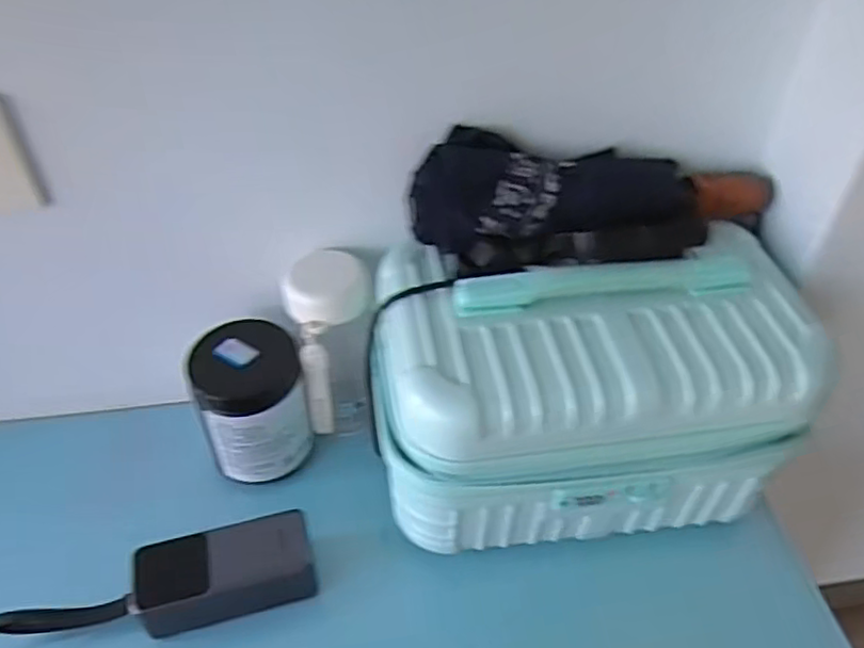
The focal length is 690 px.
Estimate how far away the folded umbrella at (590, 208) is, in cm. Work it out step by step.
Edges: (416, 169), (758, 226)
Physical size ≈ 26.7 cm
Size in pixels = sqrt((758 - 416)^2 + (226 - 169)^2) = 347 px
Depth = focal length * physical size / size in pixels = 690 * 26.7 / 347 = 53.1 cm
